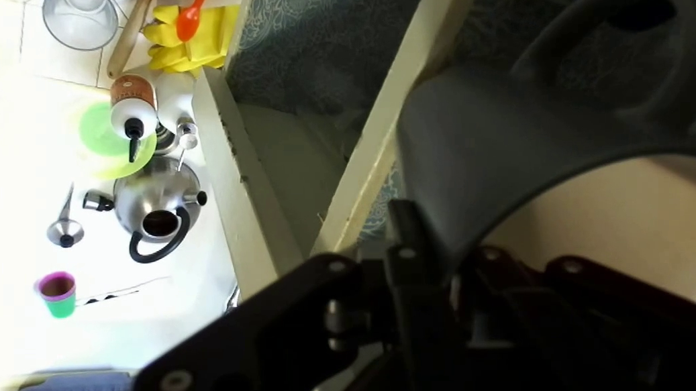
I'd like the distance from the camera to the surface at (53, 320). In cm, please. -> 119.2 cm
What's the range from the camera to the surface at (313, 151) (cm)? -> 46.0 cm
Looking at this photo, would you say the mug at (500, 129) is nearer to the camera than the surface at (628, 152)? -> no
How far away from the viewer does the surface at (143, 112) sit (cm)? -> 72.4 cm
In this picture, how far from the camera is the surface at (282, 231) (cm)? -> 29.8 cm
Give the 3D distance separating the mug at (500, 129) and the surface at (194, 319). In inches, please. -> 53.8 in
